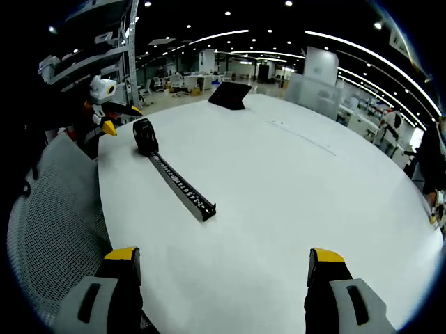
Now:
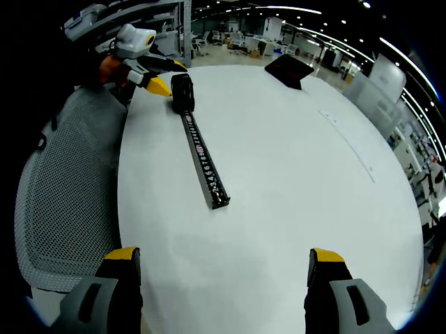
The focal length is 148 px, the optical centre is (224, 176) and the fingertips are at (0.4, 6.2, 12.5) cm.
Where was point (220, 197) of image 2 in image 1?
[207, 208]
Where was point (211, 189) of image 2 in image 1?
[196, 205]
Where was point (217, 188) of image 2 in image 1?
[201, 203]
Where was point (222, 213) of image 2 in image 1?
[213, 222]
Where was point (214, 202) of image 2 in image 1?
[204, 215]
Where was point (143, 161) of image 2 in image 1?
[124, 197]
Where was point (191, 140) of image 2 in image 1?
[164, 173]
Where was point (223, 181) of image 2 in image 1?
[203, 197]
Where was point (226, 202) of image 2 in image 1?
[213, 210]
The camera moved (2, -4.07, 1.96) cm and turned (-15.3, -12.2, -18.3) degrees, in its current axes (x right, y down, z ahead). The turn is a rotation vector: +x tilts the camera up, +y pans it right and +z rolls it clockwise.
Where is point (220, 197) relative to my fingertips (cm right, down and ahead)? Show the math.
Match in image 1: (207, 208)
Lens distortion: small
Without the rotation = (207, 208) rotated by (15.3, 12.2, 18.3) degrees = (236, 167)
Disparity in y = 167 − 197 = -30 px
Pixels from centre = 167 − 176 = -9 px
Depth = (focal length × move down − pixels from centre × move ahead) ÷ disparity = (148 × (-4.07) − (-9) × 1.96) ÷ (-30) = (-602.36 − (-17.64)) ÷ (-30) = -584.72 ÷ (-30) = 19.5 cm
Right of the camera = (x − centre x) × depth ÷ focal length = (220 − 224) × 19.5 ÷ 148 = -0.5 cm
Down from the camera = (y − centre y) × depth ÷ focal length = (197 − 176) × 19.5 ÷ 148 = 2.8 cm
From the fingertips = (right, down, depth) − fingertips = (-0.5, 2.8, 19.5) − (0.4, 6.2, 12.5) = (-0.9, -3.4, 7.0) cm
Is that point where the fingertips would close? no
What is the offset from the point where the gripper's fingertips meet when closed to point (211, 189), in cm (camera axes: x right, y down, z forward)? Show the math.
Match in image 1: (196, 205)
Lens distortion: small
Without the rotation = (196, 205) rotated by (15.3, 12.2, 18.3) degrees = (226, 160)
Disparity in y = 160 − 189 = -29 px
Pixels from centre = 160 − 176 = -16 px
Depth = (focal length × move down − pixels from centre × move ahead) ÷ disparity = (148 × (-4.07) − (-16) × 1.96) ÷ (-29) = (-602.36 − (-31.36)) ÷ (-29) = -571 ÷ (-29) = 19.7 cm
Right of the camera = (x − centre x) × depth ÷ focal length = (211 − 224) × 19.7 ÷ 148 = -1.7 cm
Down from the camera = (y − centre y) × depth ÷ focal length = (189 − 176) × 19.7 ÷ 148 = 1.7 cm
From the fingertips = (right, down, depth) − fingertips = (-1.7, 1.7, 19.7) − (0.4, 6.2, 12.5) = (-2.1, -4.5, 7.2) cm
Is that point where the fingertips would close? no
